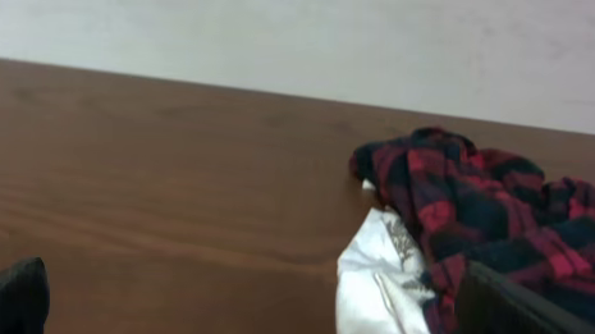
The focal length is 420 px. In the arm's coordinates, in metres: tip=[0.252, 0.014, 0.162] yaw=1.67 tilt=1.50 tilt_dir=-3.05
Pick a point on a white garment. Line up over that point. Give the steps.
White garment: at (389, 300)
Going straight down, the gripper lands: below the image
Offset right in the image ≈ 0.101 m
Offset up in the image ≈ 0.130 m
Image right, in the arm's axes = (cos(yaw), sin(yaw)) = (cos(1.67), sin(1.67)) = (-0.099, 0.995)
Image up, in the arm's axes = (-sin(yaw), cos(yaw)) = (-0.995, -0.099)
Move = offset right × image right + offset up × image up = 0.101 × (-0.099, 0.995) + 0.130 × (-0.995, -0.099) = (-0.139, 0.088) m
New position = tip + move = (0.252, 0.014) + (-0.139, 0.088) = (0.113, 0.102) m
Distance to move = √((-0.139)² + 0.088²) = 0.165 m
Already lined up (within 0.02 m)? 0.165 ≥ 0.02, so no
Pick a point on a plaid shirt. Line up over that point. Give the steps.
Plaid shirt: at (498, 215)
Going straight down, the gripper lands: below the image
Offset right in the image ≈ 0.180 m
Offset up in the image ≈ 0.167 m
Image right, in the arm's axes = (cos(yaw), sin(yaw)) = (cos(1.67), sin(1.67)) = (-0.099, 0.995)
Image up, in the arm's axes = (-sin(yaw), cos(yaw)) = (-0.995, -0.099)
Move = offset right × image right + offset up × image up = 0.180 × (-0.099, 0.995) + 0.167 × (-0.995, -0.099) = (-0.184, 0.163) m
New position = tip + move = (0.252, 0.014) + (-0.184, 0.163) = (0.068, 0.177) m
Distance to move = √((-0.184)² + 0.163²) = 0.246 m
Already lined up (within 0.02 m)? 0.246 ≥ 0.02, so no
